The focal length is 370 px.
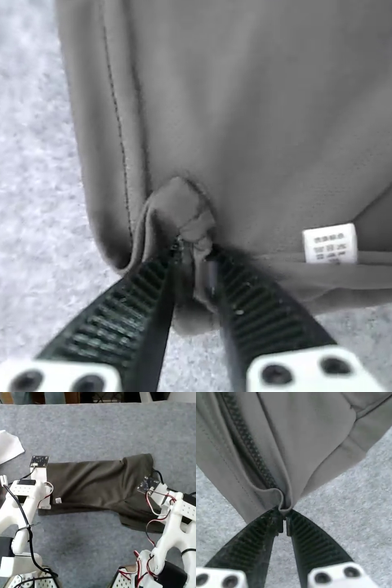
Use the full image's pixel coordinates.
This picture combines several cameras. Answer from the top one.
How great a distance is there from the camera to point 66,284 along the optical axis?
132 mm

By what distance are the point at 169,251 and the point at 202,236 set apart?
0.012 m

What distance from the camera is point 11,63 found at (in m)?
0.110

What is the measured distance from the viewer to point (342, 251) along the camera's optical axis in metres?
0.118

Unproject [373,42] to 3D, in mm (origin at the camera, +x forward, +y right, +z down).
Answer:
(100, 49, -42)

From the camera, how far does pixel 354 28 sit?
99 millimetres

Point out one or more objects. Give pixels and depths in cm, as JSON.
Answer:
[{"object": "white label", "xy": [331, 242], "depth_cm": 11.7}]

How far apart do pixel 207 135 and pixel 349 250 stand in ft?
0.192

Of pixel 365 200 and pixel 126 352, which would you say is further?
pixel 365 200

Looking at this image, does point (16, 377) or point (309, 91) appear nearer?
point (16, 377)

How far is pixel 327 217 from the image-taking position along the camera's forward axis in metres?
0.115

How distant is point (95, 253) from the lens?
12.8 centimetres

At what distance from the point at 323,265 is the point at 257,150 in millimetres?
43

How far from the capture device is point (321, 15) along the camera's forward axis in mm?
98

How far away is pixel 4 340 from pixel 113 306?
0.071 metres

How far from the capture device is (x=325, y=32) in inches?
3.90

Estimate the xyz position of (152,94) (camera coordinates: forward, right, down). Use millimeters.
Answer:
(108, -13, -29)
